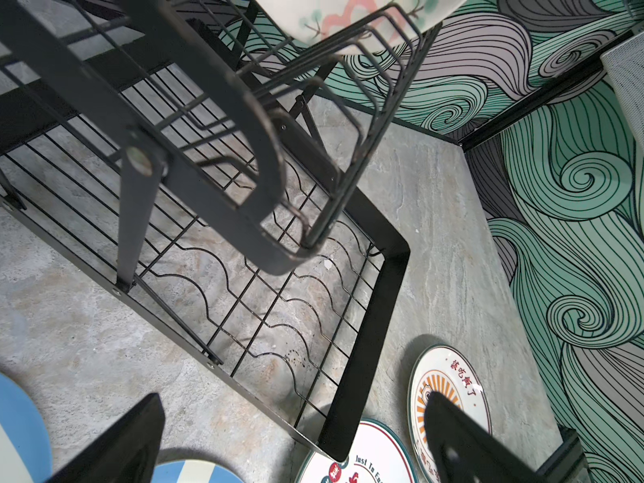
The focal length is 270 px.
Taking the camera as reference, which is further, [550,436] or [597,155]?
[597,155]

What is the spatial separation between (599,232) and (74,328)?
0.939 metres

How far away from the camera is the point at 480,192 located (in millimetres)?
835

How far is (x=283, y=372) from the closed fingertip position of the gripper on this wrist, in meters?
0.239

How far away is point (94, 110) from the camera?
0.067 meters

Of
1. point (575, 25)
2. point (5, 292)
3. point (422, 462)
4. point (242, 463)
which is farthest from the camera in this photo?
point (575, 25)

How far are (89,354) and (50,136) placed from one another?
0.201 meters

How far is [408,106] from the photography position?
0.680 meters

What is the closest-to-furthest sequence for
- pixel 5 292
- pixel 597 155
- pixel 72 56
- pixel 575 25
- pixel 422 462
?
pixel 72 56
pixel 5 292
pixel 422 462
pixel 575 25
pixel 597 155

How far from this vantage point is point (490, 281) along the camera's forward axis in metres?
0.671

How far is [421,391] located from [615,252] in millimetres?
549

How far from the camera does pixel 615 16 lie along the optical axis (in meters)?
0.577

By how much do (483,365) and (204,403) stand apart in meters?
0.527

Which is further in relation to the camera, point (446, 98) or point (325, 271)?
point (446, 98)

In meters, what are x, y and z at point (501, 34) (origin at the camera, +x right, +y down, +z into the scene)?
(0.334, -0.367, 0.558)

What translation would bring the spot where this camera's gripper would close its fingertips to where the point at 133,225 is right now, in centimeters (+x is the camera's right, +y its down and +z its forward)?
(-6.8, -5.8, 1.0)

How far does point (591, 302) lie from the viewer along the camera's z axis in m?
0.673

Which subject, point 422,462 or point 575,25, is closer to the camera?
point 422,462

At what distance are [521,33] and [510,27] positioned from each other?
0.121 feet

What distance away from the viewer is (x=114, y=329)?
23.3cm

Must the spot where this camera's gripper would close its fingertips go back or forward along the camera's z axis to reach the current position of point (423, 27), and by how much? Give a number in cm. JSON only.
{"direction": "forward", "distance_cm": 9.0}

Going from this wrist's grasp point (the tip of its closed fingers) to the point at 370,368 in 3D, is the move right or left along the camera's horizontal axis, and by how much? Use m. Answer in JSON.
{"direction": "right", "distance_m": 0.063}

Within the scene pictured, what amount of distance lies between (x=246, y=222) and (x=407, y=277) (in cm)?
46.9

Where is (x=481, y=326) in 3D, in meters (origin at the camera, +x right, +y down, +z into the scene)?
(0.326, 0.165, 0.597)

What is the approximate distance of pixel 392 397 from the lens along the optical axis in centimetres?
40.2

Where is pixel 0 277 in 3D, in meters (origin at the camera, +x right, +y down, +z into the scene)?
(-0.269, 0.028, 0.197)

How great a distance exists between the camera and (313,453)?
0.948ft
